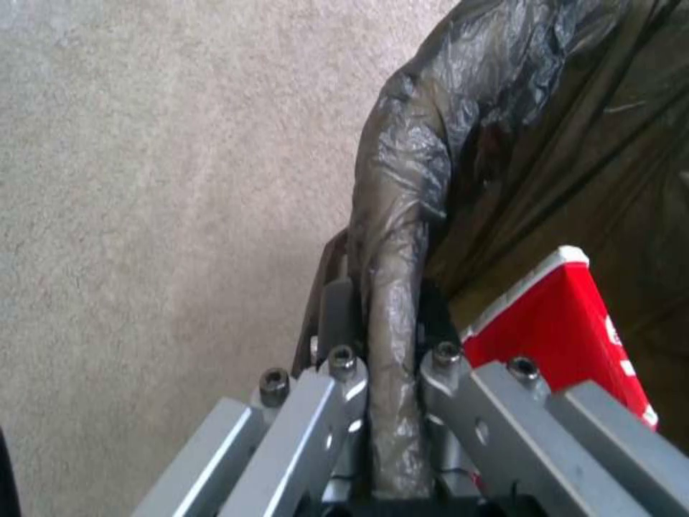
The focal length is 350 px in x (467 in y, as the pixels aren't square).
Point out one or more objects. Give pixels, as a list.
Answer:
- red carton [568, 324]

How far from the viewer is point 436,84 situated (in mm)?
133

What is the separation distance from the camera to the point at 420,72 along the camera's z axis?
135 millimetres
